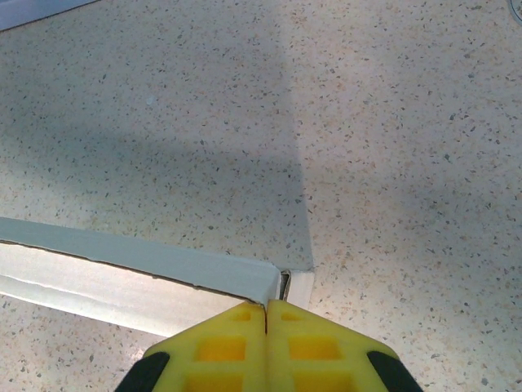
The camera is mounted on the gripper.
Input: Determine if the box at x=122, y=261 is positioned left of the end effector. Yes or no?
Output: yes
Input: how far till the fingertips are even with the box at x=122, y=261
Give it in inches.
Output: 0.8 in in the pointing direction.
